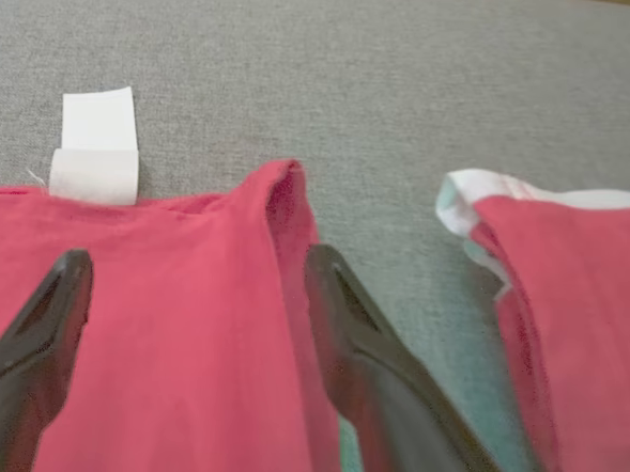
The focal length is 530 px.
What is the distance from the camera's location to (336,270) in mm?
102

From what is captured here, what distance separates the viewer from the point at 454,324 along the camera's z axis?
15.4 centimetres

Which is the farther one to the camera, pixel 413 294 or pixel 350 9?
pixel 350 9

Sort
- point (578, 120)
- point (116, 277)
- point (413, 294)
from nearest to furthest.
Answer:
point (116, 277) → point (413, 294) → point (578, 120)

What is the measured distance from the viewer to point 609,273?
0.12 m

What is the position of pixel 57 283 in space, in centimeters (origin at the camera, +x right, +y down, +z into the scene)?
(-4.5, 0.9, 8.7)

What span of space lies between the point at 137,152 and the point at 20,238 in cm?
4.6

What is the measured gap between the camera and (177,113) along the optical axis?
0.18m

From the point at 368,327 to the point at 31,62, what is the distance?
0.551ft

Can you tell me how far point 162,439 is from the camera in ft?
0.38

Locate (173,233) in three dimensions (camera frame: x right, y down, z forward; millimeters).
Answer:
(-40, -1, 145)

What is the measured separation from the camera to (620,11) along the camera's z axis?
29.4cm

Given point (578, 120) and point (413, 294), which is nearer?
point (413, 294)

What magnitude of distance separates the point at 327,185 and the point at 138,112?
0.07m

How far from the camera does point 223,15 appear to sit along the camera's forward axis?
22.4 centimetres

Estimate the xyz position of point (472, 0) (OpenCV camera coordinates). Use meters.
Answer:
(0.074, -0.114, 0.272)

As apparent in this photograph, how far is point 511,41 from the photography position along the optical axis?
24.3 centimetres

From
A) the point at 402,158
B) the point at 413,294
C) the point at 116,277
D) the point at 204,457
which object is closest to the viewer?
the point at 204,457

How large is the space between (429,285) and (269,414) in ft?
0.22

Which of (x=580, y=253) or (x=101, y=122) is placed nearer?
(x=580, y=253)

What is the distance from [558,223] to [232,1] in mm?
171

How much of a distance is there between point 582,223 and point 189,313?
3.74 inches

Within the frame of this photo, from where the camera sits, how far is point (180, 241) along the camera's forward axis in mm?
144
